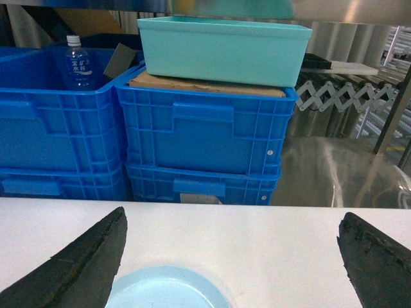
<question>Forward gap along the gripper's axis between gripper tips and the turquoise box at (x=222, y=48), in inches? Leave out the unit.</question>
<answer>16.7</answer>
